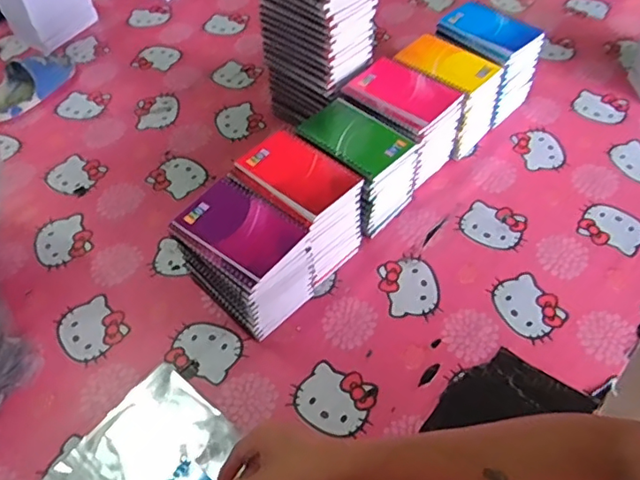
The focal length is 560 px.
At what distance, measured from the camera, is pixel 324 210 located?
0.639 metres

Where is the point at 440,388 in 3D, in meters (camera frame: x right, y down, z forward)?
(0.133, 0.163, 0.626)

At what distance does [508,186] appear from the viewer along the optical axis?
81.5 cm

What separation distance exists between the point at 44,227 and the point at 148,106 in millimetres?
280

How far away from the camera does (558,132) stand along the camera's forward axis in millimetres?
894

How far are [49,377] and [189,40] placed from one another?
2.245ft

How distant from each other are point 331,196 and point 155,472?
345 mm

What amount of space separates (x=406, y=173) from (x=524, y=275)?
200 millimetres

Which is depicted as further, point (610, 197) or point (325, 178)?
point (610, 197)

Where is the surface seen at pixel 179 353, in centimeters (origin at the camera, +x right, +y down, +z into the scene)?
(-16.3, 13.1, 66.1)

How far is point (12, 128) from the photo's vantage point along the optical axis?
3.017 ft

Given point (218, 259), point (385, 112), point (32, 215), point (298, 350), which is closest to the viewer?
point (218, 259)

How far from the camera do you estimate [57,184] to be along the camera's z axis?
0.847 m

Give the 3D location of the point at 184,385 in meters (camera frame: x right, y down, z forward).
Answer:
(-0.152, 0.163, 0.635)

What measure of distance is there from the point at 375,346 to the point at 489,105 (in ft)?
1.375

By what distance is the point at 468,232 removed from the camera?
76.9 centimetres

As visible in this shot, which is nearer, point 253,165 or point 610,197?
point 253,165

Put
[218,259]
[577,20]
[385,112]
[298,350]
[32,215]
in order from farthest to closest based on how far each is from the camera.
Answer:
[577,20] > [32,215] > [385,112] > [298,350] > [218,259]

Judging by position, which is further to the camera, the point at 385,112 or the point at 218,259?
the point at 385,112

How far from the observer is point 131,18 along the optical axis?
3.694ft

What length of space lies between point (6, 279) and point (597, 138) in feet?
2.898

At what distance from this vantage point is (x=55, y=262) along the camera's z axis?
0.748 meters

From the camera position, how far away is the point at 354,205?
67.3 centimetres
